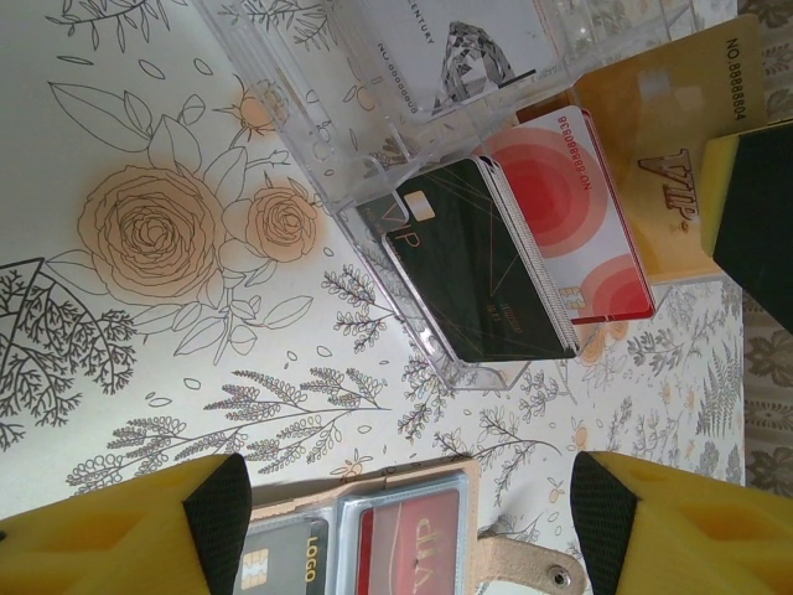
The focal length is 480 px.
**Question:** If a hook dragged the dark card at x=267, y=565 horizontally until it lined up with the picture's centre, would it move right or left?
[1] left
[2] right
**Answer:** 2

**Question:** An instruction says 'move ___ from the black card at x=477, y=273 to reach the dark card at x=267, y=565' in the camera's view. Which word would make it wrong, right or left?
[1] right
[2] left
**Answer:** 1

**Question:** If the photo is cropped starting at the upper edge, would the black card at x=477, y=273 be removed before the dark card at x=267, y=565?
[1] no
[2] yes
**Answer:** 2

